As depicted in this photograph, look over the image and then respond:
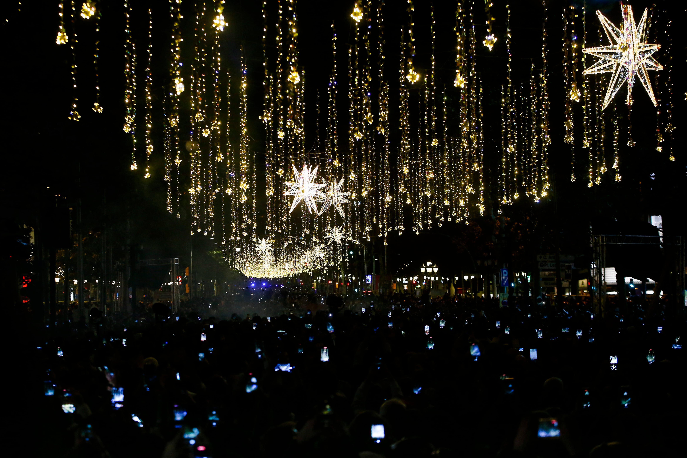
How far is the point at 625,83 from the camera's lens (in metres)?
22.4

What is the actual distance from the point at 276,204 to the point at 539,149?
24373 mm

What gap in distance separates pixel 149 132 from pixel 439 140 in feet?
53.2

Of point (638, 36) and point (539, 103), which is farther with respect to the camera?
point (539, 103)

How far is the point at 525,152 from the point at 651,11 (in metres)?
13.7

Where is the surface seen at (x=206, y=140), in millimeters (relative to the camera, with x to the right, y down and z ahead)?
(-6425, -4129, 30625)

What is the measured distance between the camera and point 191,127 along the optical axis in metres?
24.0

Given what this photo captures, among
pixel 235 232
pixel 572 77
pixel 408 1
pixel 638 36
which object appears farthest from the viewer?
pixel 235 232

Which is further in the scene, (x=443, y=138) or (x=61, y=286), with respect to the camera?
(x=61, y=286)

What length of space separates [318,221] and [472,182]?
3467 centimetres

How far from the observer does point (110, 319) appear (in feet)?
76.2

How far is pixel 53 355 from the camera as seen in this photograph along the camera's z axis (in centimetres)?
1105

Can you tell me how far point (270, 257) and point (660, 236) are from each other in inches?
1962

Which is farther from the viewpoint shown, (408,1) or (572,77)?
(572,77)

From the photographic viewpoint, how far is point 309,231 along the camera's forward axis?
6066 cm

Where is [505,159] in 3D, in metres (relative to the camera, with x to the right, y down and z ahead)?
(7.20, -3.08, 29.12)

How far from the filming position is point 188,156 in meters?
30.7

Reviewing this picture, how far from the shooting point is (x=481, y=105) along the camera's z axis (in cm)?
2650

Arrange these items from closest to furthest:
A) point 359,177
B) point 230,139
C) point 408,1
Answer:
point 408,1, point 230,139, point 359,177

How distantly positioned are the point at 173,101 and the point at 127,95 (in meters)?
3.19

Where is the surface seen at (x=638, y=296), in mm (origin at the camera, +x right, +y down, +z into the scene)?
(14578, 3341, 32438)

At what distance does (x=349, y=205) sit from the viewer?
3738 cm

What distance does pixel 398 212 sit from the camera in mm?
43469
